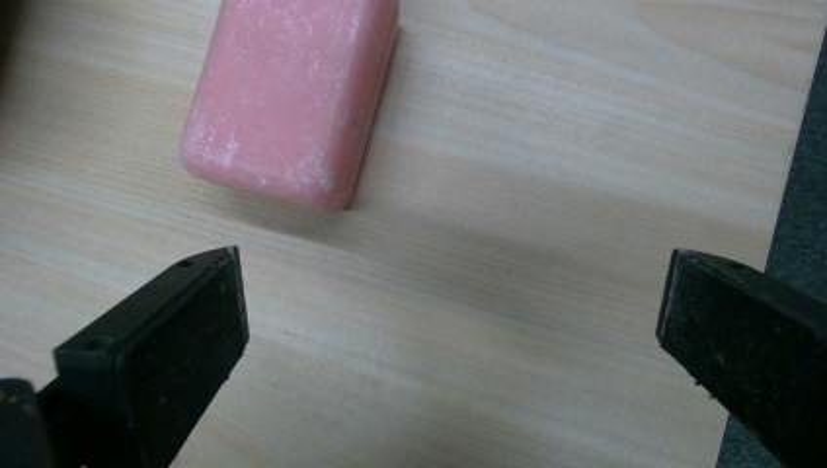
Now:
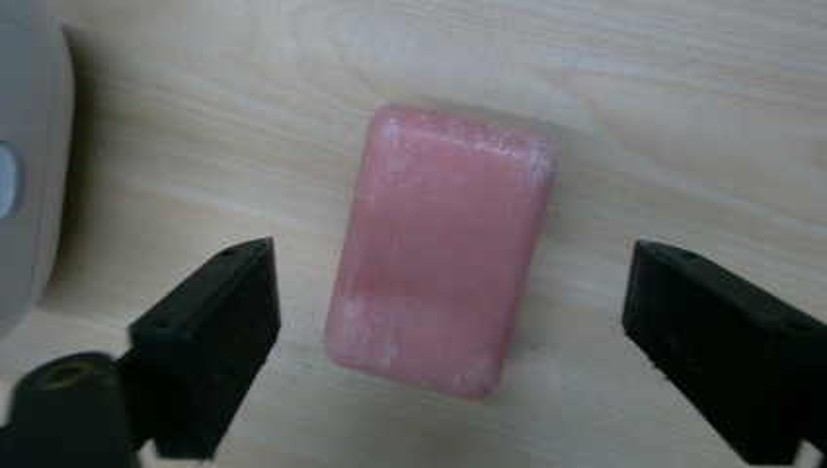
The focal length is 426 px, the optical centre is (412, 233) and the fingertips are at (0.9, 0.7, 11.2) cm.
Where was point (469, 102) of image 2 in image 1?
out of view
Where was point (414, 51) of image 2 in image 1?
out of view
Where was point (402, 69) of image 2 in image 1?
out of view
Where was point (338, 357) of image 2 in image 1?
[187, 159]
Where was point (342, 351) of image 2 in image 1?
[191, 151]
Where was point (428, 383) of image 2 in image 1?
[265, 179]
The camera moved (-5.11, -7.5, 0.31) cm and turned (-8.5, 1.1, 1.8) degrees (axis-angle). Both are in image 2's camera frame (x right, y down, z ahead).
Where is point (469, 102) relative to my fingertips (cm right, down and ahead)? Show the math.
In image 1: out of view, so can't triangulate
Depth ≈ 13.9 cm
Right of the camera = (x - centre x) · depth / focal length = (469 - 412) · 13.9 / 426 = 1.9 cm
Down from the camera = (y - centre y) · depth / focal length = (102 - 233) · 13.9 / 426 = -4.3 cm
Offset = (right, down, depth) - fingertips = (1.9, -4.3, 13.9) - (0.9, 0.7, 11.2) = (1.0, -5.0, 2.7) cm
Is that point where the fingertips would close? no
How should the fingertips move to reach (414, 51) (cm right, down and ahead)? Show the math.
In image 1: out of view, so can't triangulate
Depth ≈ 14.0 cm
Right of the camera = (x - centre x) · depth / focal length = (414 - 412) · 14.0 / 426 = 0.1 cm
Down from the camera = (y - centre y) · depth / focal length = (51 - 233) · 14.0 / 426 = -6.0 cm
Offset = (right, down, depth) - fingertips = (0.1, -6.0, 14.0) - (0.9, 0.7, 11.2) = (-0.8, -6.7, 2.8) cm
Is that point where the fingertips would close? no
